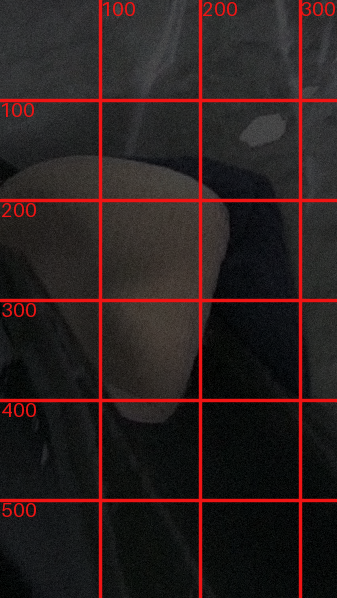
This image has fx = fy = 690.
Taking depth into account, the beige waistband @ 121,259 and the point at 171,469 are 4.2 centimeters apart.
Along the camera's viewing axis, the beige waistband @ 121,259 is 11.1 centimeters out.
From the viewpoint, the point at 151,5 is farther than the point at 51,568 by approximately 5.1 centimeters.
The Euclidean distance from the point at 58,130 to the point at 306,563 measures 9.6 centimeters.
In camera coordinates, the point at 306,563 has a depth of 11.6 centimeters.
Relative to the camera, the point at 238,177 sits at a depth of 12.4 centimeters.
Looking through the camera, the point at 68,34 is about 13.8 centimeters away.
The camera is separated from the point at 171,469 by 12.9 centimeters.
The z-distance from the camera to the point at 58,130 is 14.6 centimeters.
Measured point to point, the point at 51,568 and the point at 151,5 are 10.1 centimeters apart.
